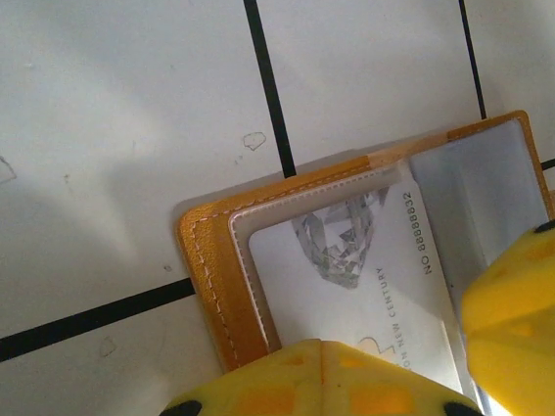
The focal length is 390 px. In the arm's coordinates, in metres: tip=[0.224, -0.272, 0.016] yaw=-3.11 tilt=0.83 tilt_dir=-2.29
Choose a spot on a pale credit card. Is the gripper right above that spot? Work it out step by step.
Pale credit card: at (343, 263)
Where the gripper would land: (297, 354)
Error right in the picture ≈ 0.009 m
Error up in the picture ≈ 0.024 m
Picture right, in the arm's axes = (cos(yaw), sin(yaw)) = (cos(-3.11), sin(-3.11)) = (-1.000, -0.032)
Picture up, in the arm's axes = (-sin(yaw), cos(yaw)) = (0.032, -1.000)
Move = error right · picture right + error up · picture up = 0.009 · (-1.000, -0.032) + 0.024 · (0.032, -1.000) = (-0.008, -0.024) m
Goal = tip + move = (0.224, -0.272) + (-0.008, -0.024) = (0.216, -0.296) m
Distance to move = √((-0.008)² + (-0.024)²) = 0.025 m
Lined up (within 0.02 m)? 0.025 ≥ 0.02, so no
